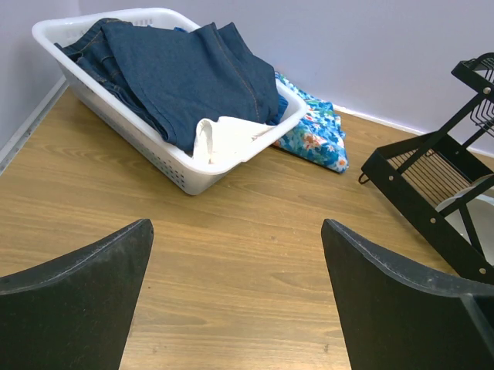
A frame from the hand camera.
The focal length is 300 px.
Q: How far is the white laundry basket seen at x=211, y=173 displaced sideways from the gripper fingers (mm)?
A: Measured left/right from the fingertips, the white laundry basket seen at x=211, y=173 sits 35 millimeters left.
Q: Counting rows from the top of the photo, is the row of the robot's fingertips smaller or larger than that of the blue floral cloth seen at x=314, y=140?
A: The row number is larger for the robot's fingertips.
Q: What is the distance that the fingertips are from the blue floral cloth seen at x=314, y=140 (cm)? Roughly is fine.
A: Distance from the claw tips to the blue floral cloth seen at x=314, y=140 is estimated at 42 centimeters.
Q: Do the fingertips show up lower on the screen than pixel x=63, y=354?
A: No.
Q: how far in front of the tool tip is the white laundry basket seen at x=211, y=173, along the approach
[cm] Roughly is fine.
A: Projected onto the approach axis, the distance from the fingertips to the white laundry basket seen at x=211, y=173 comes to 15 centimeters.
